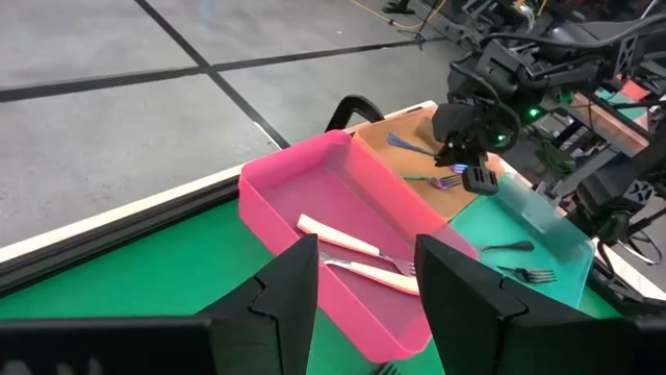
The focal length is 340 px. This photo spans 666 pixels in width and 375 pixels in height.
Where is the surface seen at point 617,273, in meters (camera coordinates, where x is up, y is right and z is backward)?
(-0.159, 0.542, -0.643)

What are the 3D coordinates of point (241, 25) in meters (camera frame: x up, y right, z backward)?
(1.235, -0.707, -2.506)

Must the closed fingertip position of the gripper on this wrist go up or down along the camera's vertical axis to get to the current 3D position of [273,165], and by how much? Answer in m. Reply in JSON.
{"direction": "up", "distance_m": 0.049}

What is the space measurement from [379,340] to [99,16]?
2.41 m

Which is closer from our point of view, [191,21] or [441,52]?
[191,21]

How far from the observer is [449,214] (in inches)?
22.15

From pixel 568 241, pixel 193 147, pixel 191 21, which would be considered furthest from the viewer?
pixel 191 21

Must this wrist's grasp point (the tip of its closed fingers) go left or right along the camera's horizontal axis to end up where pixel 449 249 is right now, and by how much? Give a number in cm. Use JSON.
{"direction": "right", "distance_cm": 2.1}

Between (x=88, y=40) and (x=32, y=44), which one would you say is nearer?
(x=32, y=44)

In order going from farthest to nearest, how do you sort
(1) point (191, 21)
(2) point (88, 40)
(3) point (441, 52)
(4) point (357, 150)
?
(3) point (441, 52)
(1) point (191, 21)
(2) point (88, 40)
(4) point (357, 150)

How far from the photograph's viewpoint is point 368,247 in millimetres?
428

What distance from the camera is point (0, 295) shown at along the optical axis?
10.21 inches

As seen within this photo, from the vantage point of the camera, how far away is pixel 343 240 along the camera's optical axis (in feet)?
1.38

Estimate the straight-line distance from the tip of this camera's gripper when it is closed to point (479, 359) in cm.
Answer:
4.8

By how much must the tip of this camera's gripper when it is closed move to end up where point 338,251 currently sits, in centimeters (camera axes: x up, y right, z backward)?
(-5.6, -0.7, -30.9)

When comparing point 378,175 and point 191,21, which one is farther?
point 191,21

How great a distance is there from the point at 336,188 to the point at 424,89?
286.1 centimetres

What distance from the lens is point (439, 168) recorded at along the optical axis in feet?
2.12

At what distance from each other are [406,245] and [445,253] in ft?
1.30

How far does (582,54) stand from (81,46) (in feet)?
7.02

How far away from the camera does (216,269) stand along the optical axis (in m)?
0.34

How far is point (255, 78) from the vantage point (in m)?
2.12

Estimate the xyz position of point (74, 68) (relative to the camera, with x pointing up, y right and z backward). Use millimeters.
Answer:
(582, -1245, -1584)

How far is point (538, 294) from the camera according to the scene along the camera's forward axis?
6.7cm

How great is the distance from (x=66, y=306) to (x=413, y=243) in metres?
0.39

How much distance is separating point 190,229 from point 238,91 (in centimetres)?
177.7

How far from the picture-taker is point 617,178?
514mm
